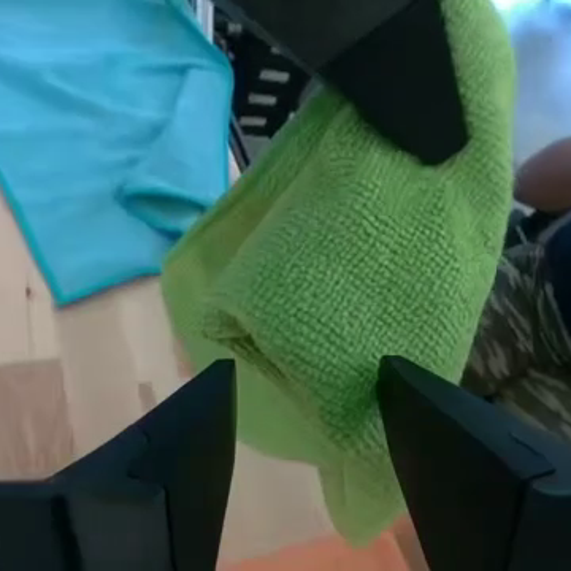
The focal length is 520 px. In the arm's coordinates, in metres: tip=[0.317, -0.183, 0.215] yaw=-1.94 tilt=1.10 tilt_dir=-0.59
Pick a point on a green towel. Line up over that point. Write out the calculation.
Green towel: at (329, 275)
Where the gripper would land: (306, 380)
Gap right in the picture ≈ -0.001 m
Gap up in the picture ≈ 0.018 m
Picture right, in the arm's axes = (cos(yaw), sin(yaw)) = (cos(-1.94), sin(-1.94)) = (-0.361, -0.933)
Picture up, in the arm's axes = (-sin(yaw), cos(yaw)) = (0.933, -0.361)
Move = gap right × picture right + gap up × picture up = -0.001 × (-0.361, -0.933) + 0.018 × (0.933, -0.361) = (0.017, -0.006) m
Goal = tip + move = (0.317, -0.183) + (0.017, -0.006) = (0.334, -0.189) m
Distance to move = √(0.017² + (-0.006)²) = 0.018 m
Lined up to begin with (within 0.02 m)? 0.018 < 0.02, so yes
